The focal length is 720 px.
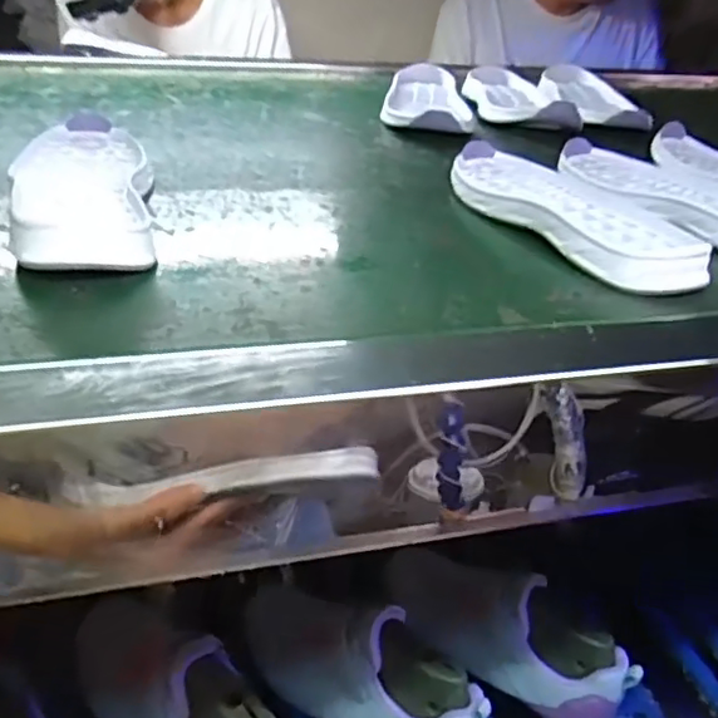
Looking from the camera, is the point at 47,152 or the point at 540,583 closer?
the point at 47,152

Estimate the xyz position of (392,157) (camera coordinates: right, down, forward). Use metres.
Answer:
(0.028, -0.169, 0.601)

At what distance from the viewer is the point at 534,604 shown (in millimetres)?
563

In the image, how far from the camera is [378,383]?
0.938 ft

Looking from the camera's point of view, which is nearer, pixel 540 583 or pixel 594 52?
pixel 540 583

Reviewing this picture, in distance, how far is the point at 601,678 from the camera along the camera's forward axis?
1.786 ft

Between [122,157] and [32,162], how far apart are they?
64mm

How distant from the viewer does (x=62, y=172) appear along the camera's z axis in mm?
467

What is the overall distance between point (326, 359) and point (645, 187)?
14.70 inches

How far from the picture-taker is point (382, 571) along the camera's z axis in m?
0.691

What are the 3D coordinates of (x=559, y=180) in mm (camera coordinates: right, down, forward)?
(156, -139, 558)

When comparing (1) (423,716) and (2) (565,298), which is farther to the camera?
(1) (423,716)

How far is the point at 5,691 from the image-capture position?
46.1 centimetres

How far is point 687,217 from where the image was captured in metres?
0.473

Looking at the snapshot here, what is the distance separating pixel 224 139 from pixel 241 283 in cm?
27.5

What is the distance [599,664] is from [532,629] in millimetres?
54

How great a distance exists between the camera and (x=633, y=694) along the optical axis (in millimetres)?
595

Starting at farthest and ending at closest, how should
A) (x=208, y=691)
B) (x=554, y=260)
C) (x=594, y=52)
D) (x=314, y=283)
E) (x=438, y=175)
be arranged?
(x=594, y=52), (x=438, y=175), (x=208, y=691), (x=554, y=260), (x=314, y=283)

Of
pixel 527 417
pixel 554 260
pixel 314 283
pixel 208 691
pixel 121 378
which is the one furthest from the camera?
pixel 527 417

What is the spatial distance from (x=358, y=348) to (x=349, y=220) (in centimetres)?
17.3

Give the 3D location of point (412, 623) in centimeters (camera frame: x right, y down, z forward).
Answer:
(4.9, 24.1, 65.3)

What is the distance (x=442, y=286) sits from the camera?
0.389 m

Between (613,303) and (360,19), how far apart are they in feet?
5.052
